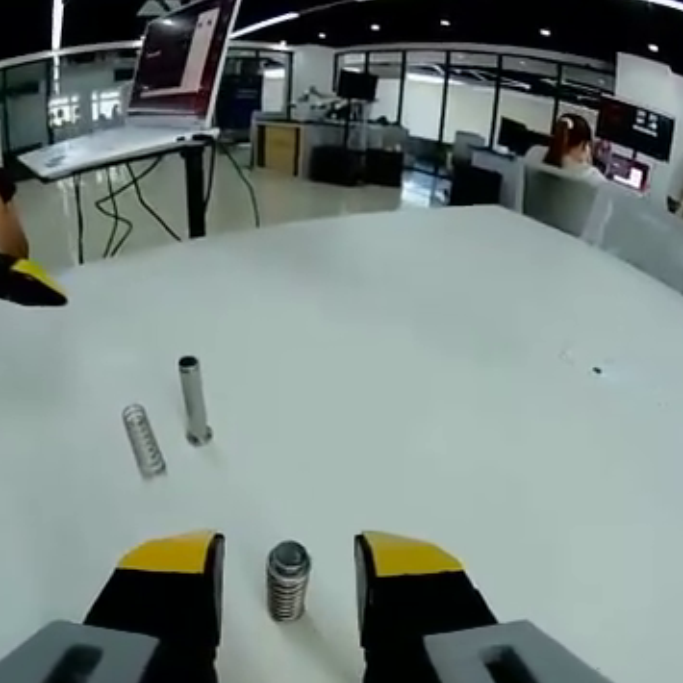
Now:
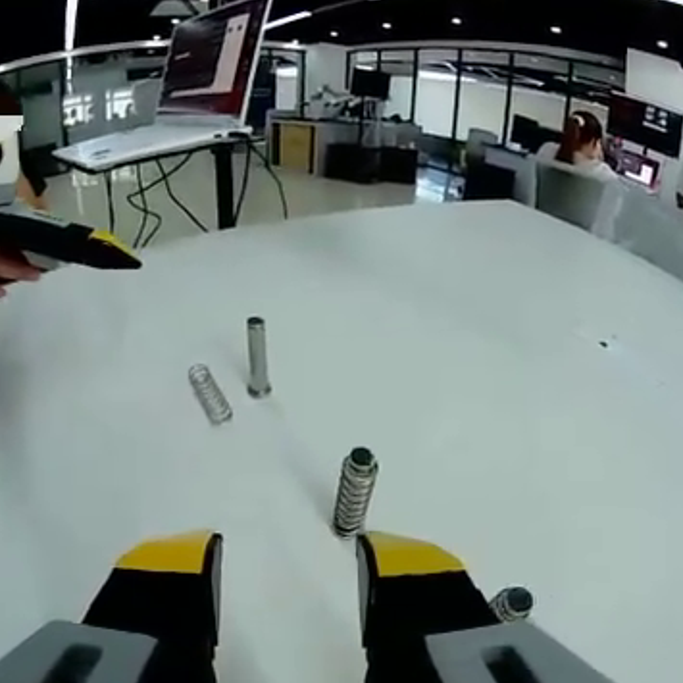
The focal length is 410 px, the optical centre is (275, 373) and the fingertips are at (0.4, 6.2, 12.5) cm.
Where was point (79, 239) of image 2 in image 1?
[1, 272]
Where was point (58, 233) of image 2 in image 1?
out of view
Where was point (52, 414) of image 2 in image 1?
out of view
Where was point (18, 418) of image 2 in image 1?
out of view
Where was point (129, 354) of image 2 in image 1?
[68, 389]
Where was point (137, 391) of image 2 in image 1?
[71, 433]
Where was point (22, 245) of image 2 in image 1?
out of view
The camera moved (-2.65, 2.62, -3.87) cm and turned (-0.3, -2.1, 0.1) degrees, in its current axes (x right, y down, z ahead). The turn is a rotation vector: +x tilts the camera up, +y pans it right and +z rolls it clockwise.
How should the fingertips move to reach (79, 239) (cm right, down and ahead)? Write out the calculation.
Same point in image 1: (1, 272)
Lens distortion: too large to triangulate
Depth ≈ 24.9 cm
Right of the camera ≈ -13.5 cm
Down from the camera ≈ -9.2 cm
From the fingertips = (right, down, depth) − fingertips = (-13.5, -9.2, 24.9) − (0.4, 6.2, 12.5) = (-13.9, -15.4, 12.4) cm
Is that point where the fingertips would close? no
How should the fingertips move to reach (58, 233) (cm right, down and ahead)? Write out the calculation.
Same point in image 1: out of view, so can't triangulate
Depth ≈ 24.6 cm
Right of the camera ≈ -15.2 cm
Down from the camera ≈ -9.7 cm
From the fingertips = (right, down, depth) − fingertips = (-15.2, -9.7, 24.6) − (0.4, 6.2, 12.5) = (-15.6, -15.9, 12.1) cm
Is that point where the fingertips would close? no
